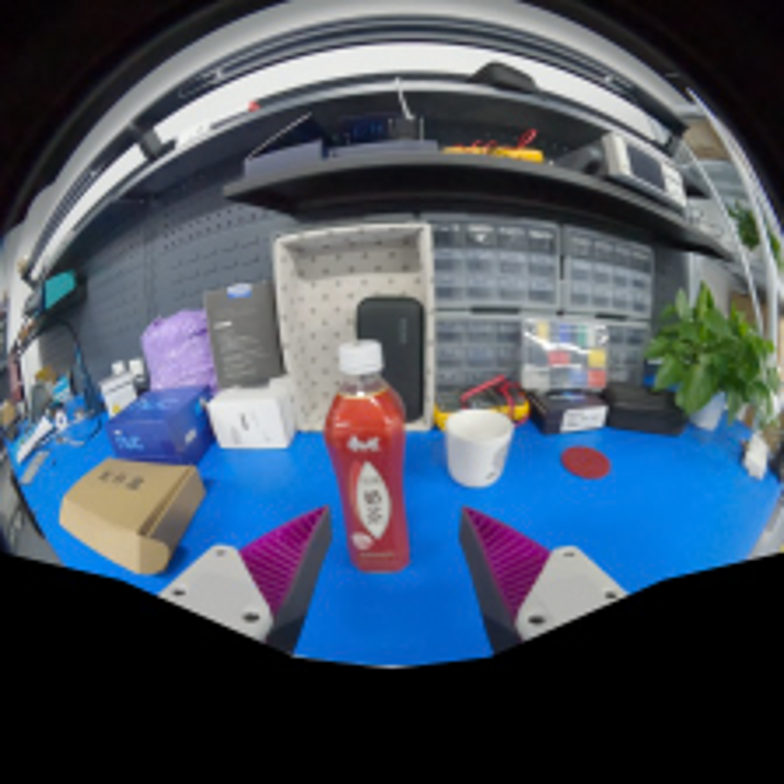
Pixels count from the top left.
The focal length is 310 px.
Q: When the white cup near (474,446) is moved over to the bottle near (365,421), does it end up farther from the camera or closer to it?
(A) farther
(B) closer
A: B
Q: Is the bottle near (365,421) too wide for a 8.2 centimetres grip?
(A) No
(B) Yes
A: A
